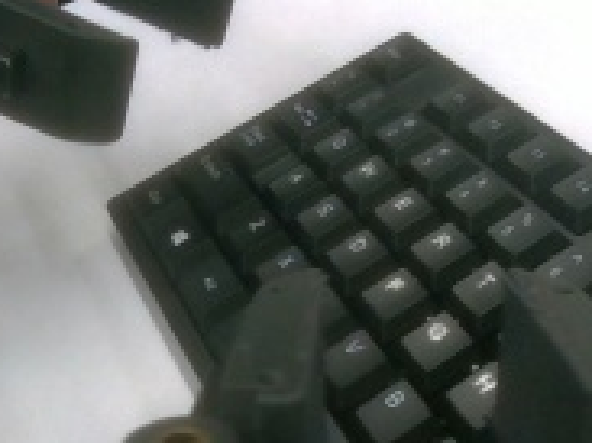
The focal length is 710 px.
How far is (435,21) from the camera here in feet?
0.996

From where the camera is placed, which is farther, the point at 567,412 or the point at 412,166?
the point at 412,166

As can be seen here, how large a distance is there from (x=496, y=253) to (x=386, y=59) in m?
0.097

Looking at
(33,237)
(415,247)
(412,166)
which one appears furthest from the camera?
(33,237)

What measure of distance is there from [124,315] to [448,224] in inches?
4.26

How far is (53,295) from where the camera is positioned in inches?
9.63

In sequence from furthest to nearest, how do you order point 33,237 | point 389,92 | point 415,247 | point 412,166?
point 33,237 > point 389,92 > point 412,166 > point 415,247

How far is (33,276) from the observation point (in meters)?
0.254

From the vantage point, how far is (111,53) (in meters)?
0.141

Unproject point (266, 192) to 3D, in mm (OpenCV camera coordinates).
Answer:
(-9, -9, 227)

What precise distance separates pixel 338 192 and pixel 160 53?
15.6cm

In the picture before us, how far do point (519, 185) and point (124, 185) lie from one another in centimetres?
15.1

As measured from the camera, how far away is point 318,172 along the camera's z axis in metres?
0.230

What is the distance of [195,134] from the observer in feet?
0.948

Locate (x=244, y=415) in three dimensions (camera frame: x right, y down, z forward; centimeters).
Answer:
(-0.5, 2.0, 7.3)

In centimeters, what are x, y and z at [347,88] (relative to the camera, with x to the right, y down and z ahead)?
(1.9, -4.6, 25.0)

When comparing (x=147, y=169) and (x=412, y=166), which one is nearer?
(x=412, y=166)

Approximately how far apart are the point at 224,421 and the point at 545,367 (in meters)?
0.039

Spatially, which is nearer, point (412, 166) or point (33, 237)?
point (412, 166)

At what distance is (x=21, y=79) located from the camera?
0.146 m

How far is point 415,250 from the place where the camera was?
0.624ft

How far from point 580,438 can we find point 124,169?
9.39 inches

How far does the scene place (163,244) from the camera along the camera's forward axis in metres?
0.222
